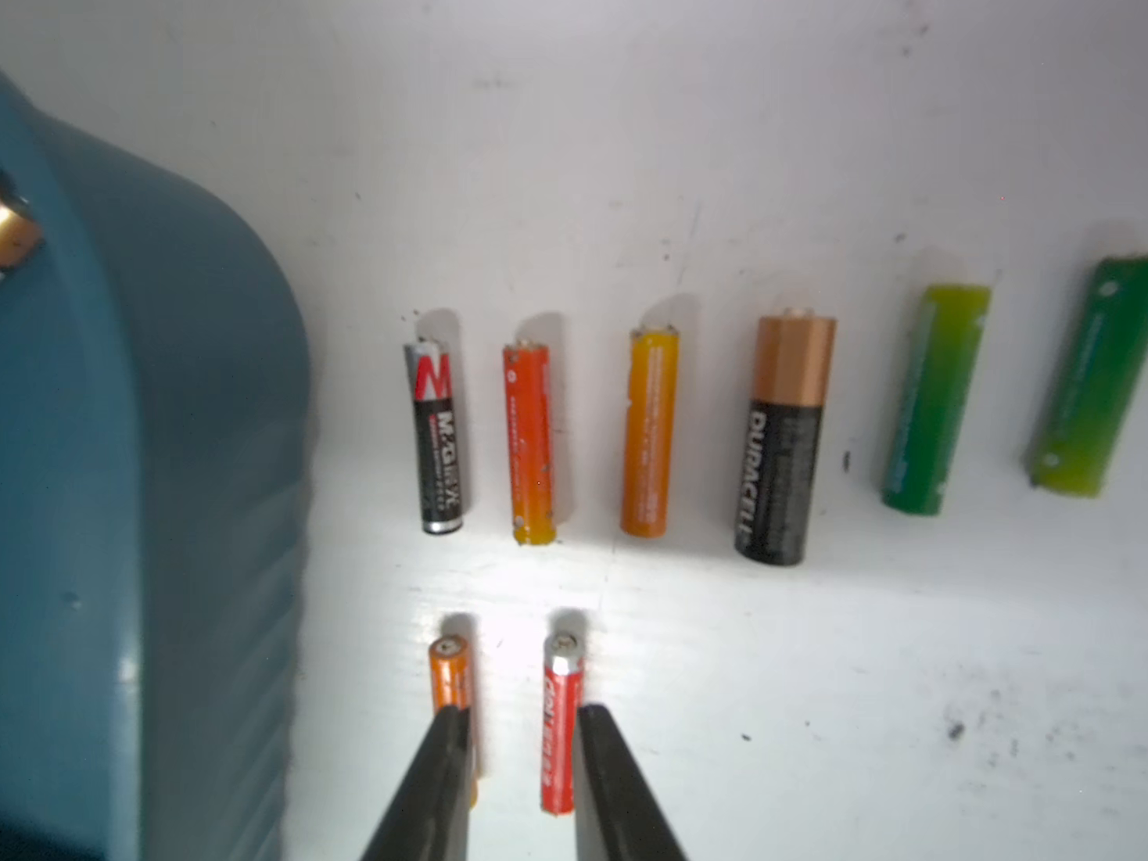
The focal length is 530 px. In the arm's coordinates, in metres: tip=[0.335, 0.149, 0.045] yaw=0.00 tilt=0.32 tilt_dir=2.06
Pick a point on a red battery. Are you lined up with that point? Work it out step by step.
Red battery: at (557, 724)
Where the gripper would land: (533, 620)
Gap right in the picture ≈ 0.007 m
Gap up in the picture ≈ -0.020 m
Picture right, in the arm's axes = (cos(yaw), sin(yaw)) = (cos(0.00), sin(0.00)) = (1.000, 0.000)
Picture up, in the arm's axes = (-sin(yaw), cos(yaw)) = (0.000, 1.000)
Move = gap right × picture right + gap up × picture up = 0.007 × (1.000, 0.000) + (-0.020) × (0.000, 1.000) = (0.007, -0.020) m
Target = tip + move = (0.335, 0.149) + (0.007, -0.020) = (0.342, 0.129) m
Length of the move = √(0.007² + (-0.020)²) = 0.021 m
Lined up (within 0.02 m)? 0.021 ≥ 0.02, so no
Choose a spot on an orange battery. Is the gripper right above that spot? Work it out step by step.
Orange battery: at (452, 675)
Where the gripper would land: (533, 620)
Gap right in the picture ≈ -0.019 m
Gap up in the picture ≈ -0.010 m
Picture right, in the arm's axes = (cos(yaw), sin(yaw)) = (cos(0.00), sin(0.00)) = (1.000, 0.000)
Picture up, in the arm's axes = (-sin(yaw), cos(yaw)) = (0.000, 1.000)
Move = gap right × picture right + gap up × picture up = -0.019 × (1.000, 0.000) + (-0.010) × (0.000, 1.000) = (-0.019, -0.010) m
Target = tip + move = (0.335, 0.149) + (-0.019, -0.010) = (0.316, 0.139) m
Length of the move = √((-0.019)² + (-0.010)²) = 0.021 m
Lined up (within 0.02 m)? 0.021 ≥ 0.02, so no
